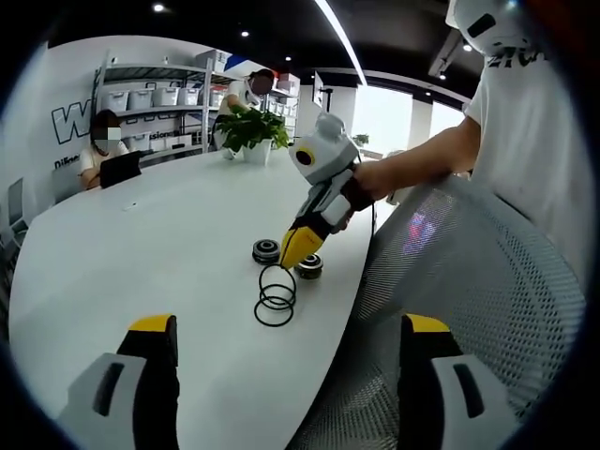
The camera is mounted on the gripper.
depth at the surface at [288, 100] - 4.33m
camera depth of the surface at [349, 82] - 4.53m
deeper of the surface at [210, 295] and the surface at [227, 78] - the surface at [227, 78]
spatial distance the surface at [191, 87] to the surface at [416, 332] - 3.51m
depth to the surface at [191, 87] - 2.19m
